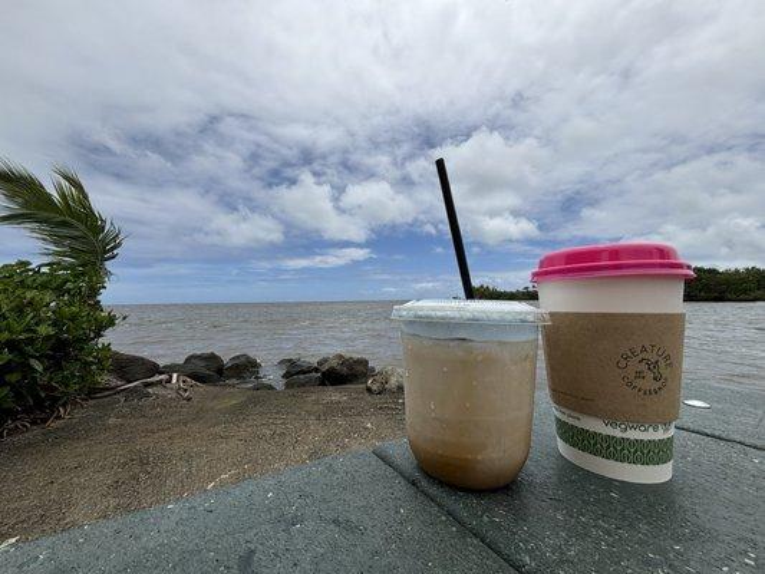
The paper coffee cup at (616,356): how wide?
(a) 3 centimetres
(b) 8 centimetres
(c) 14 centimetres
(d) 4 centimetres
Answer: (b)
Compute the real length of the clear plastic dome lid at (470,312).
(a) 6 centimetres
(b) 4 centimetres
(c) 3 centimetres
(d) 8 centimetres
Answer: (d)
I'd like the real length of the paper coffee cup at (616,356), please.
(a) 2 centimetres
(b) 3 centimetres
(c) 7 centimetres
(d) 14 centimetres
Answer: (d)
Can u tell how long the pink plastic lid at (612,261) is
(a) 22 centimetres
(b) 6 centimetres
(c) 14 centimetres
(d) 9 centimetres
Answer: (d)
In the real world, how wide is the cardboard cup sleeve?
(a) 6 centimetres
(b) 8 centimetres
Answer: (b)
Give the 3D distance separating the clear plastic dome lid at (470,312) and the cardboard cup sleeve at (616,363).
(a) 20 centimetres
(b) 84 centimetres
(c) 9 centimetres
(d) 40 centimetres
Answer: (c)
